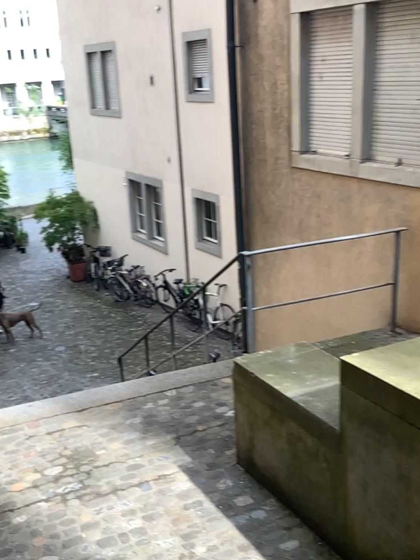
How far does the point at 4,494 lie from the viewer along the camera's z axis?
3.97 meters

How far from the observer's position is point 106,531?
11.8 ft

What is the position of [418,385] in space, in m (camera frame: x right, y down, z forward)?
(0.79, 0.40, 2.72)

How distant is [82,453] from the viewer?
440cm

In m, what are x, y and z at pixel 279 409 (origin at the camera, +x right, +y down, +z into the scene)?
(0.34, 0.63, 3.51)

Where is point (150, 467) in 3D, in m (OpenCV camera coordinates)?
(-0.35, 1.10, 4.19)

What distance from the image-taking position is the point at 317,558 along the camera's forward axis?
10.6ft

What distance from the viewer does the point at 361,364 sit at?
2904 millimetres

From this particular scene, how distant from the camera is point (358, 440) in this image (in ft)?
9.88

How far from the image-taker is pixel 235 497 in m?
3.82

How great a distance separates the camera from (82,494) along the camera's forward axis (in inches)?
155

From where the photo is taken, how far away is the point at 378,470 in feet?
9.56
